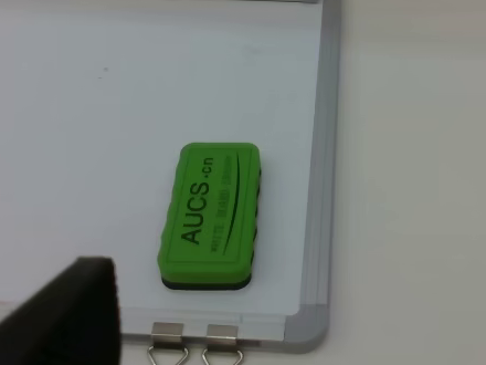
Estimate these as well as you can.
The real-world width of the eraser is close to 5.9 cm.
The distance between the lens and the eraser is 44.3 cm.
